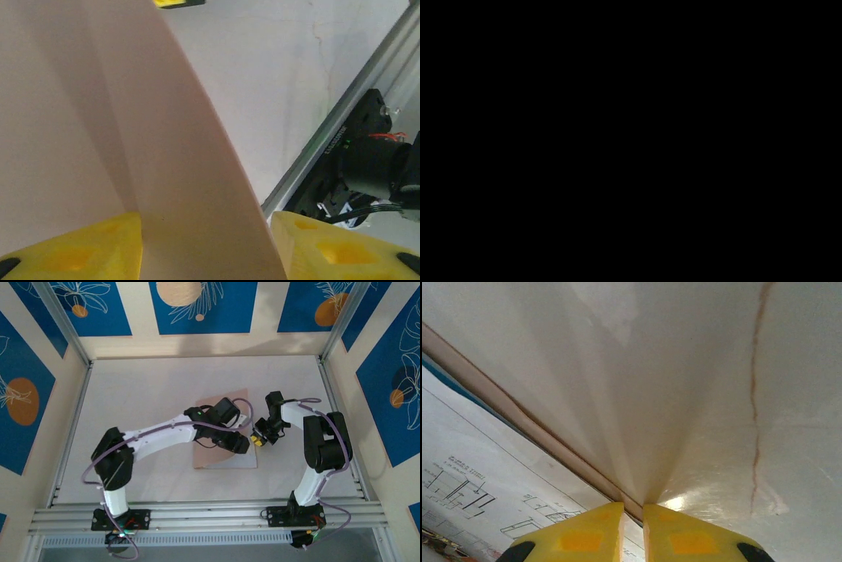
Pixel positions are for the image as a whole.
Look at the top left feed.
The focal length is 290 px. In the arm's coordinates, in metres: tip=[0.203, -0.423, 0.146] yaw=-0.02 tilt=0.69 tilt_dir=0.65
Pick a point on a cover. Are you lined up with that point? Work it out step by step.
Cover: pixel (78, 91)
Spot straight below the gripper: (206, 226)
Error right in the image ≈ -0.033 m
Error up in the image ≈ 0.045 m
Image right, in the arm's axes = (cos(yaw), sin(yaw)) = (cos(-0.02), sin(-0.02)) = (1.000, -0.020)
Image up, in the arm's axes = (-sin(yaw), cos(yaw)) = (0.020, 1.000)
Move = error right × image right + error up × image up = -0.033 × (1.000, -0.020) + 0.045 × (0.020, 1.000) = (-0.032, 0.046) m
Goal = tip + move = (0.203, -0.423) + (-0.032, 0.046) = (0.171, -0.377) m
Length of the move = √((-0.032)² + 0.046²) = 0.056 m
Lined up (within 0.02 m)? 0.056 ≥ 0.02, so no
